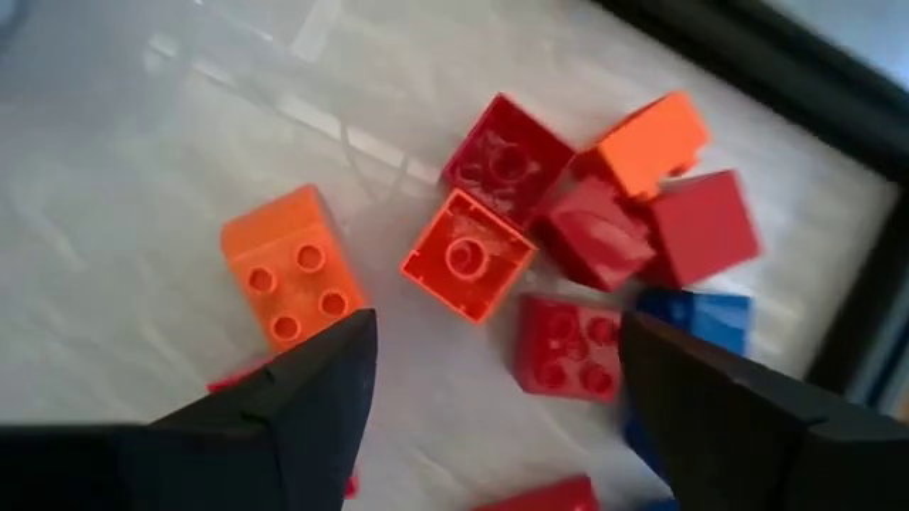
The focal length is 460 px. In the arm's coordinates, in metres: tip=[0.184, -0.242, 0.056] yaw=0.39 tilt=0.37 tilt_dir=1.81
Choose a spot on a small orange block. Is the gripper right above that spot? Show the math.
Small orange block: at (465, 263)
Where the gripper would land: (482, 316)
Gap right in the image: about -0.005 m
Gap up in the image: about 0.017 m
Image right, in the arm's axes = (cos(yaw), sin(yaw)) = (cos(0.39), sin(0.39)) = (0.925, 0.380)
Image up, in the arm's axes = (-sin(yaw), cos(yaw)) = (-0.380, 0.925)
Move = gap right * image right + gap up * image up = -0.005 * (0.925, 0.380) + 0.017 * (-0.380, 0.925) = (-0.011, 0.014) m
Target = tip + move = (0.184, -0.242) + (-0.011, 0.014) = (0.173, -0.228) m
Length of the move = sqrt((-0.011)^2 + 0.014^2) = 0.018 m
Lined up (within 0.02 m)? 0.018 < 0.02, so yes
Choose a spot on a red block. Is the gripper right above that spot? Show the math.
Red block: at (506, 165)
Where the gripper would land: (482, 316)
Gap right in the image: about 0.008 m
Gap up in the image: about 0.049 m
Image right, in the arm's axes = (cos(yaw), sin(yaw)) = (cos(0.39), sin(0.39)) = (0.925, 0.380)
Image up, in the arm's axes = (-sin(yaw), cos(yaw)) = (-0.380, 0.925)
Move = gap right * image right + gap up * image up = 0.008 * (0.925, 0.380) + 0.049 * (-0.380, 0.925) = (-0.011, 0.048) m
Target = tip + move = (0.184, -0.242) + (-0.011, 0.048) = (0.173, -0.194) m
Length of the move = sqrt((-0.011)^2 + 0.048^2) = 0.049 m
Lined up (within 0.02 m)? 0.049 >= 0.02, so no
